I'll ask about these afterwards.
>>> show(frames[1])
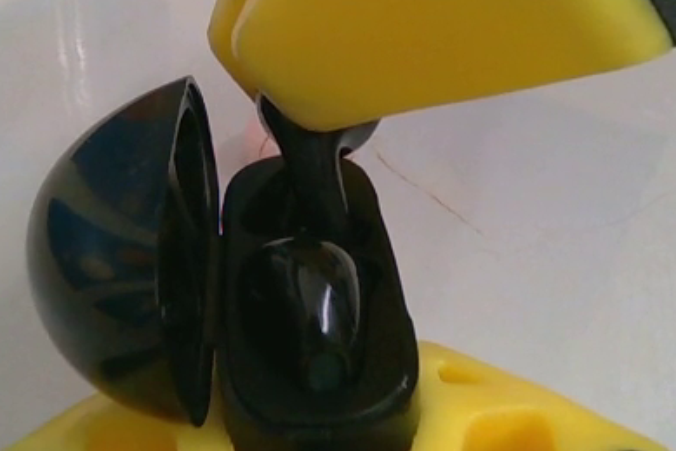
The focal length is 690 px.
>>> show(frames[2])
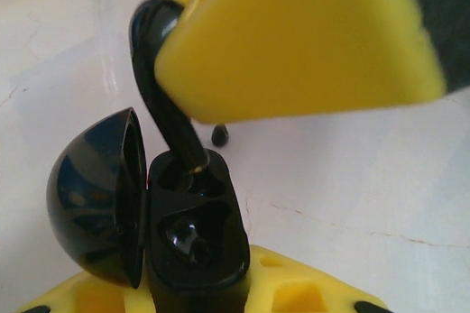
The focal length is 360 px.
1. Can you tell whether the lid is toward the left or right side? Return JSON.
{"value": "left"}
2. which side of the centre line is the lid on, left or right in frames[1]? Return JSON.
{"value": "left"}
